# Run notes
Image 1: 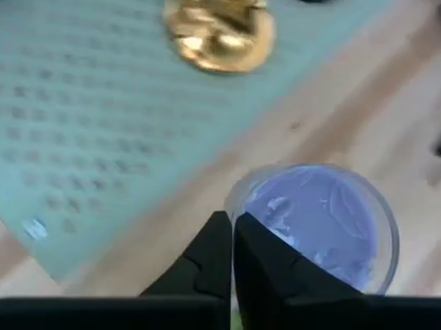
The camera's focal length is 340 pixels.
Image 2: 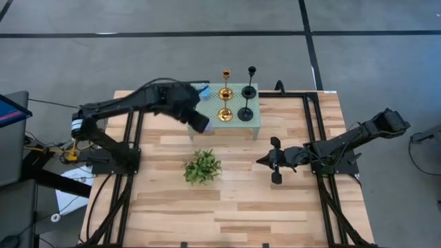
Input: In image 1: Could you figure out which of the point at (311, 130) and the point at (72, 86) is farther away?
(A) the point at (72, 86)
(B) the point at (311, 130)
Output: B
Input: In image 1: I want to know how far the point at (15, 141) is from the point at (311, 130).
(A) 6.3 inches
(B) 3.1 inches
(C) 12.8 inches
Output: C
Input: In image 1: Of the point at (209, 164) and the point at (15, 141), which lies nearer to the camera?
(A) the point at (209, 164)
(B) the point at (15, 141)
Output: B
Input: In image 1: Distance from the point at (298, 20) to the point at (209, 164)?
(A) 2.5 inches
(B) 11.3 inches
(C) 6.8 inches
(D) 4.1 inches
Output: C
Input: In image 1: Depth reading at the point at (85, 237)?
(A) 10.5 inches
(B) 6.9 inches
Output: B
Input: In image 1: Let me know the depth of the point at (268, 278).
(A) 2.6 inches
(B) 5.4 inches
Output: A
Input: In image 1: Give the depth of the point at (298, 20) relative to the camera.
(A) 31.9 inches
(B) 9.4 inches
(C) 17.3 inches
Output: B
